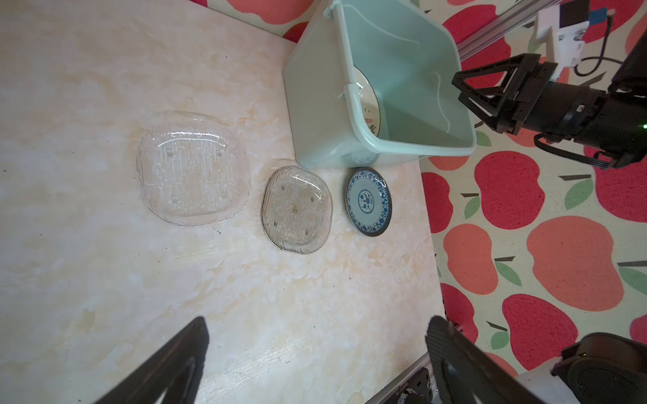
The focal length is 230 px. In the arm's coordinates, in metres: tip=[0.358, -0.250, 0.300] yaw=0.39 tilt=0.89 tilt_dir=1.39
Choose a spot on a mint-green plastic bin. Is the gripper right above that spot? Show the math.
Mint-green plastic bin: at (315, 104)
Going straight down, the gripper lands at: (205, 280)
Gap right in the image: about 0.117 m
Gap up in the image: about 0.249 m
Image right, in the arm's axes = (cos(yaw), sin(yaw)) = (cos(0.39), sin(0.39)) = (0.925, 0.380)
Image up, in the arm's axes = (-sin(yaw), cos(yaw)) = (-0.380, 0.925)
Move = gap right * image right + gap up * image up = 0.117 * (0.925, 0.380) + 0.249 * (-0.380, 0.925) = (0.014, 0.275) m
New position = tip + move = (0.358, -0.250) + (0.014, 0.275) = (0.372, 0.025) m
Distance to move = sqrt(0.014^2 + 0.275^2) = 0.275 m
Lined up (within 0.02 m)? 0.275 >= 0.02, so no
